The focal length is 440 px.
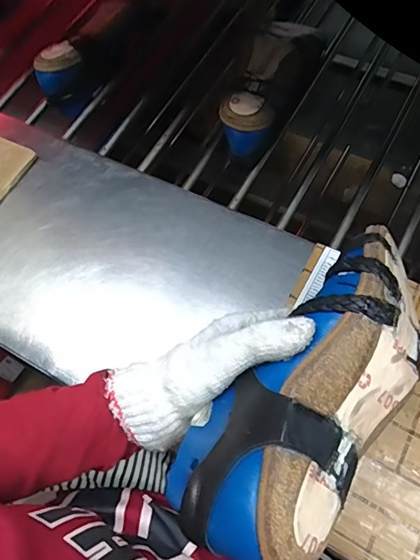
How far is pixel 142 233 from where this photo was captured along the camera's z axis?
0.473 meters

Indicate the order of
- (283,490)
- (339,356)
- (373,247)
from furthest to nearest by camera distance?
(373,247)
(339,356)
(283,490)

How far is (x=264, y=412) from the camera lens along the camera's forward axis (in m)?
0.243

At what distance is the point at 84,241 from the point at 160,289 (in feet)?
0.337

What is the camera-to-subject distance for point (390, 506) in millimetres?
340

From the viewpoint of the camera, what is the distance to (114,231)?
476 mm

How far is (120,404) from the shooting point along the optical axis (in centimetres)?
29.0

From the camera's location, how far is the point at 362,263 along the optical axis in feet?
0.905

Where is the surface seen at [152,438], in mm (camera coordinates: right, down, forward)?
(-38, 104, 292)

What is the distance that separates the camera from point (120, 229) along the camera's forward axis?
0.476 m

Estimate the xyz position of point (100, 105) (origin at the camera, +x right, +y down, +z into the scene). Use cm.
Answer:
(-15.9, -25.2, 64.4)

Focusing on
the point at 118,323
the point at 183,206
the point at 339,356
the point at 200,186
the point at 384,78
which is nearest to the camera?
the point at 339,356

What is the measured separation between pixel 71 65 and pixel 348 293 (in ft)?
1.669

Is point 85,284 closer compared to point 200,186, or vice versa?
point 85,284

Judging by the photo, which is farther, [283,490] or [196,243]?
[196,243]

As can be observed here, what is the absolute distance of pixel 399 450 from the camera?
354 millimetres

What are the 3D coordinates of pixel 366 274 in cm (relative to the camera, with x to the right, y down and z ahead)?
(9.5, -0.3, 27.0)

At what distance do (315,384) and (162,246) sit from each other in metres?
0.259

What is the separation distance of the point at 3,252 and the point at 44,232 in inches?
1.98

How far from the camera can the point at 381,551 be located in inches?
12.97

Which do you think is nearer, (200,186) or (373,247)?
(373,247)

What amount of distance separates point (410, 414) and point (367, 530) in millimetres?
95

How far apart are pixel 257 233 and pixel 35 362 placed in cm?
25.5
